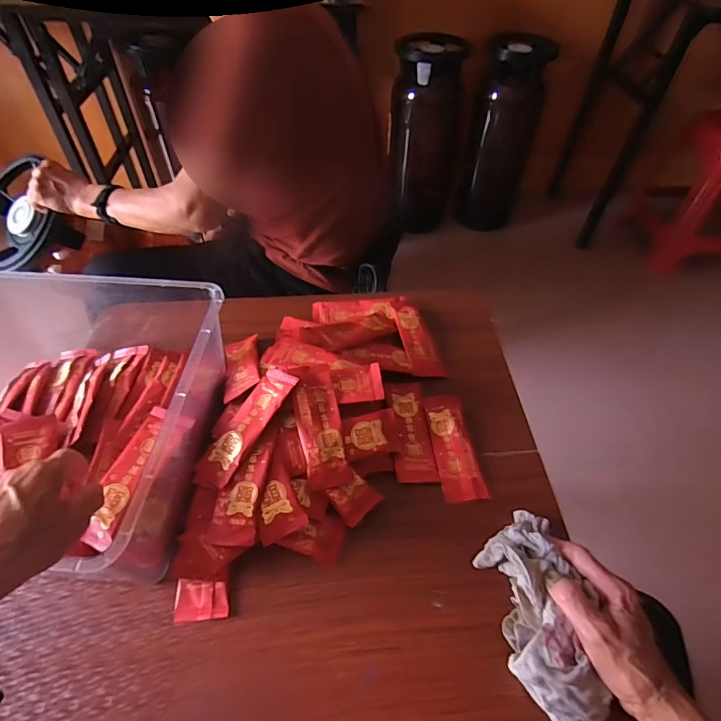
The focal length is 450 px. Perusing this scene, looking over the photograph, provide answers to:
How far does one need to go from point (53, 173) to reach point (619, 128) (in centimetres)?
161.7

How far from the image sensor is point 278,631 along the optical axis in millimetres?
395

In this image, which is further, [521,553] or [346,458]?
[346,458]

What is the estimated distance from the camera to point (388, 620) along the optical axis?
0.412 m

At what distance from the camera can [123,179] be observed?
1657mm

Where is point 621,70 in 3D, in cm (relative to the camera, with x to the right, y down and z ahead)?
(87.1, -96.7, 148.5)

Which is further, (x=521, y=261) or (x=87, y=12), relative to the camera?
(x=521, y=261)

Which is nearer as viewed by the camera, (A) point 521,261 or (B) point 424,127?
(B) point 424,127

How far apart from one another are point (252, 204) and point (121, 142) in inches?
43.04

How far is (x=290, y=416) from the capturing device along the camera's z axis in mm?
492

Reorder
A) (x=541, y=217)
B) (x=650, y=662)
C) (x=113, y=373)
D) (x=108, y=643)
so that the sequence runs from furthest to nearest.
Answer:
(x=541, y=217) → (x=113, y=373) → (x=108, y=643) → (x=650, y=662)

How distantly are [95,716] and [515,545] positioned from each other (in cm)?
38.4

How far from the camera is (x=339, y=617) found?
410 mm

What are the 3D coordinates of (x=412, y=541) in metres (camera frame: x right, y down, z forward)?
(0.053, 0.185, 0.456)

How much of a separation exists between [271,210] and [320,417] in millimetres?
507

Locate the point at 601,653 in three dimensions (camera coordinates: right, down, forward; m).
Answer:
(0.184, 0.223, 0.339)

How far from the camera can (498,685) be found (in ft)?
1.248

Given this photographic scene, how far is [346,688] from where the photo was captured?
378 millimetres

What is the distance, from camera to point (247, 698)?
36.7cm

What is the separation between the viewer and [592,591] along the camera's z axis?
0.378 meters

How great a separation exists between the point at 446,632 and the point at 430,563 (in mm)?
59

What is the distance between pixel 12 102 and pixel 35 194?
1466 mm

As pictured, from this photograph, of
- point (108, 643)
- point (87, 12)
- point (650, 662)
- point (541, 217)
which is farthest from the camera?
point (541, 217)
